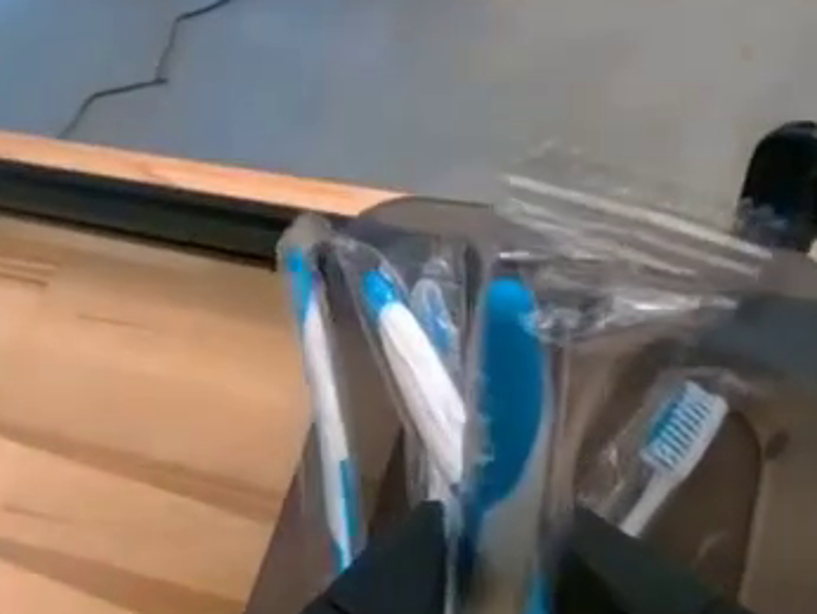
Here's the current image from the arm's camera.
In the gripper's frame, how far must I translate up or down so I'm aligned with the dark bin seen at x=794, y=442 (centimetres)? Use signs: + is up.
-4.0
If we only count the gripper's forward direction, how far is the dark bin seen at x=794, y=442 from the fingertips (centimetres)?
11.5
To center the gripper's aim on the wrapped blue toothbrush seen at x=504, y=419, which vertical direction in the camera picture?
up
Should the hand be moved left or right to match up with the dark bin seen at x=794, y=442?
right
